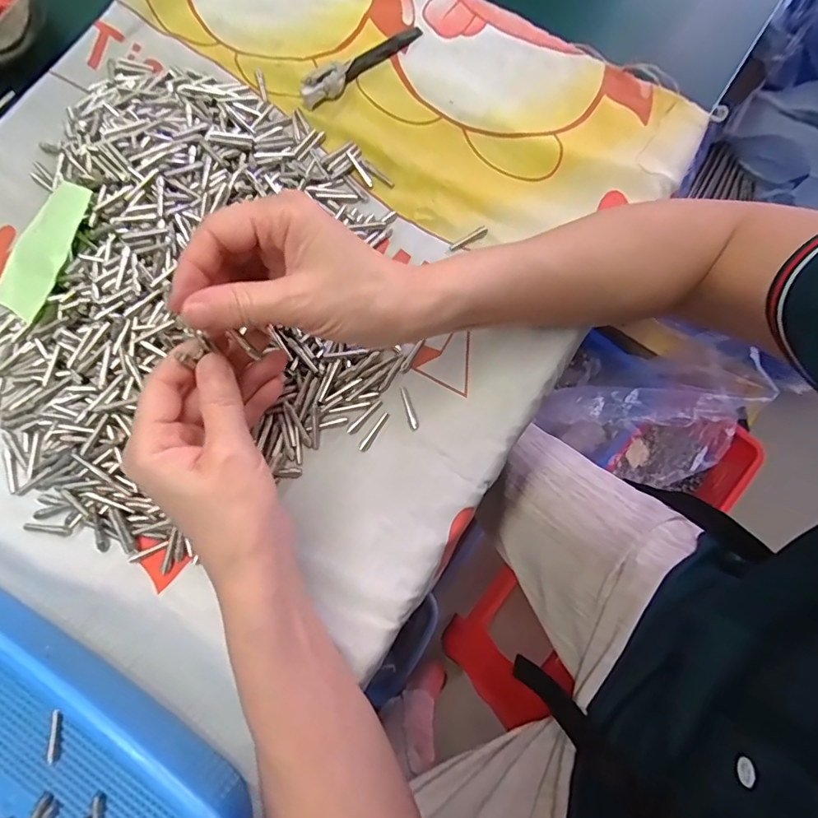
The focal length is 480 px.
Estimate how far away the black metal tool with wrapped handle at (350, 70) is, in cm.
35.9
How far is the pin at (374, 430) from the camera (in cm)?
30.7
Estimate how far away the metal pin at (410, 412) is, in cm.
31.0
